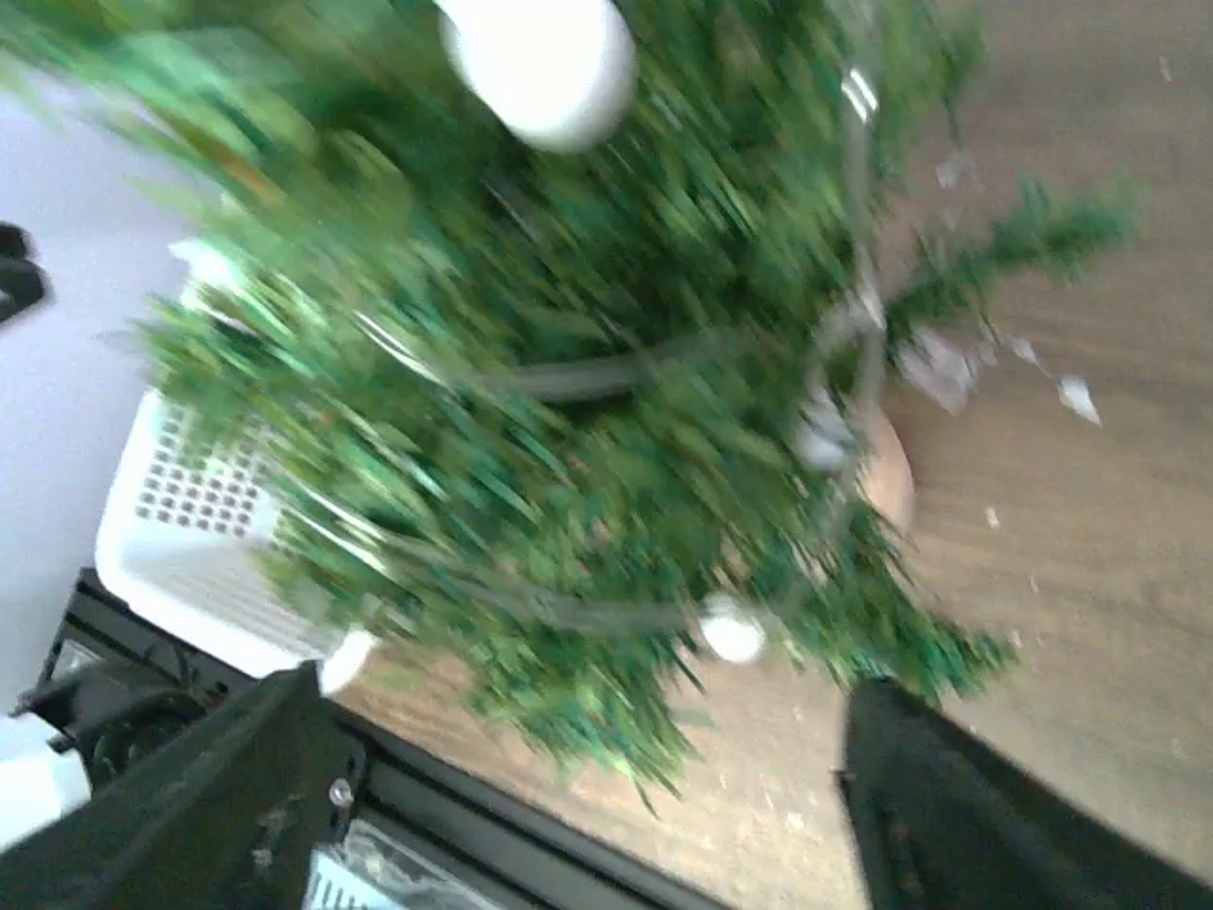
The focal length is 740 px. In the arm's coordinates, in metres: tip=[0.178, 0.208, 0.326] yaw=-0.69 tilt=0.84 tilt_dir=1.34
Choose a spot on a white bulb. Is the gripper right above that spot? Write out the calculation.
White bulb: at (550, 65)
Going straight down, the gripper lands at: (898, 690)
Gap right in the picture: about 0.014 m (measured parallel to the ground, though from here the point appears left of the landing spot)
Gap up in the picture: about 0.061 m
Picture right, in the arm's axes = (cos(yaw), sin(yaw)) = (cos(-0.69), sin(-0.69)) = (0.771, -0.637)
Picture up, in the arm's axes = (-sin(yaw), cos(yaw)) = (0.637, 0.771)
Move = gap right * picture right + gap up * picture up = 0.014 * (0.771, -0.637) + 0.061 * (0.637, 0.771) = (0.050, 0.038) m
Target = tip + move = (0.178, 0.208) + (0.050, 0.038) = (0.228, 0.246) m
Distance to move = sqrt(0.050^2 + 0.038^2) = 0.063 m
Lined up (within 0.02 m)? 0.063 >= 0.02, so no
